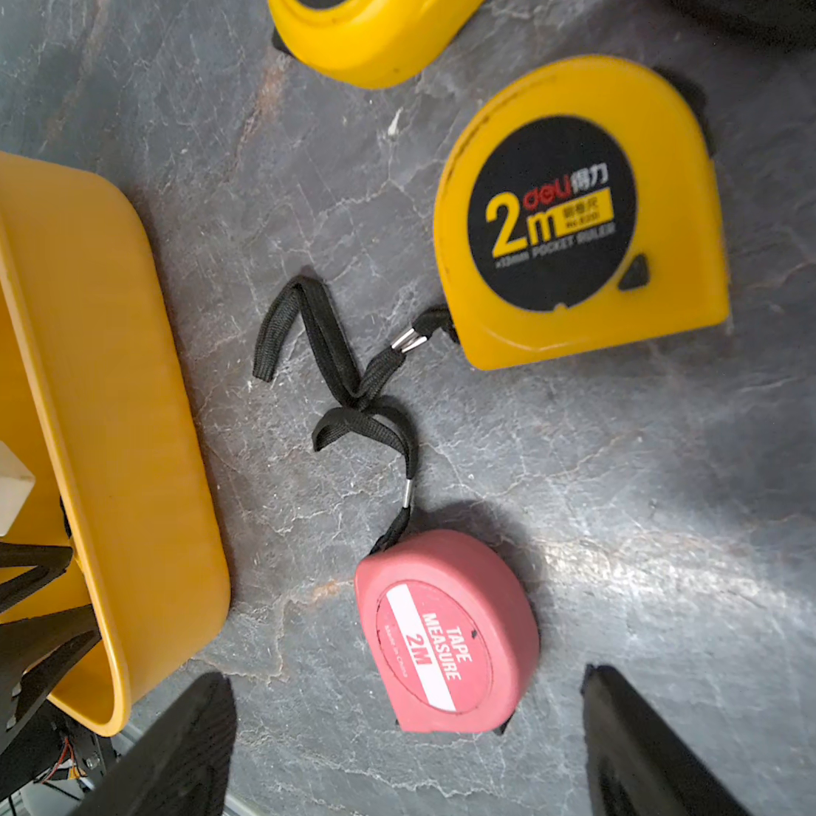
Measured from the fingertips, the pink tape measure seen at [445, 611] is 58 millimeters away.
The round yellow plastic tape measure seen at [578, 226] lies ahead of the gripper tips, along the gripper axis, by 44 millimeters.
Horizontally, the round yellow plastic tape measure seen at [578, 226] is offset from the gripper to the right.
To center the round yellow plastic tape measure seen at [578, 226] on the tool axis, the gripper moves 34 millimeters to the right and 77 millimeters up.
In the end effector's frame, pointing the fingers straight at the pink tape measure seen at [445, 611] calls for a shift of 12 millimeters to the right and 26 millimeters down.
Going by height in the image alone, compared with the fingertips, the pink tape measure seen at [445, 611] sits higher.
